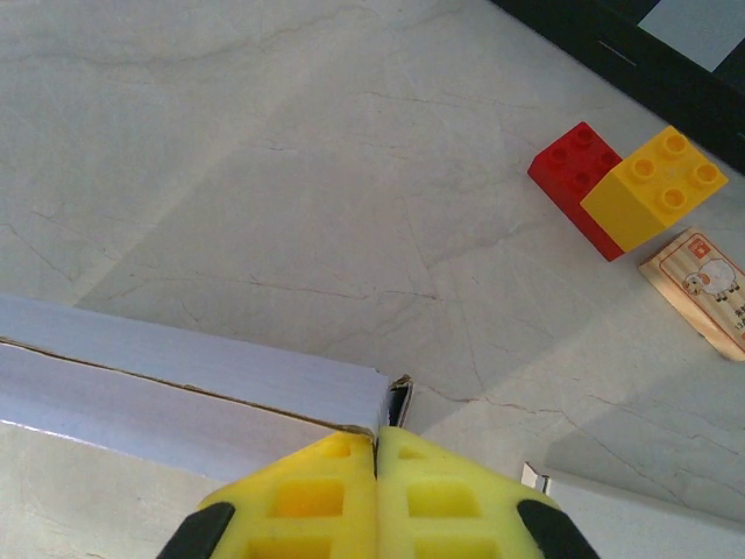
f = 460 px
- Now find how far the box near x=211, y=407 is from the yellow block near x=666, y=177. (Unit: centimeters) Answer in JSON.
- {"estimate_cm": 18.5}
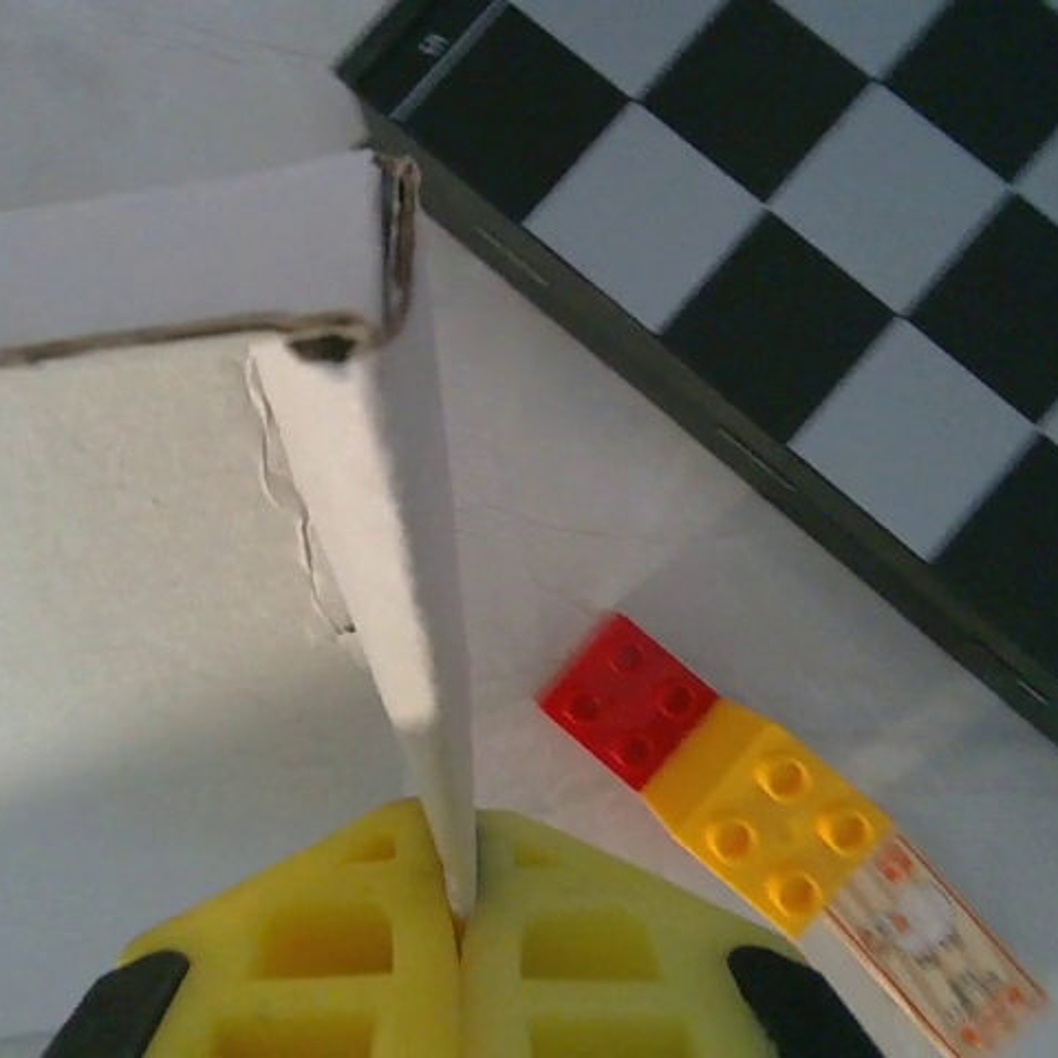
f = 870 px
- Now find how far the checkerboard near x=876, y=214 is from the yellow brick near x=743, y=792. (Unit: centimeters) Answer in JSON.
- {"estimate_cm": 13.4}
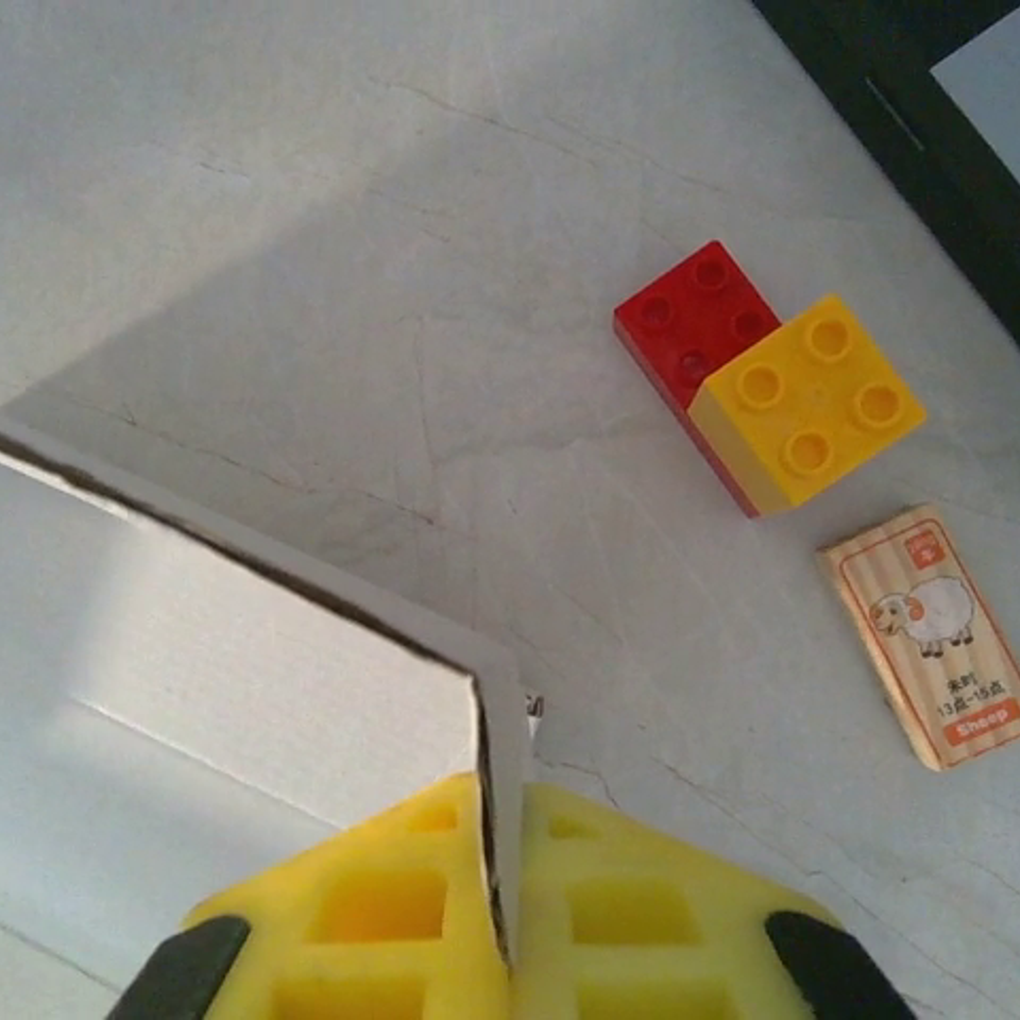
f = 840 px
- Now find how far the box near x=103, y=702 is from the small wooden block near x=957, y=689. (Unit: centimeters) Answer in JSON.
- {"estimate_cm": 23.1}
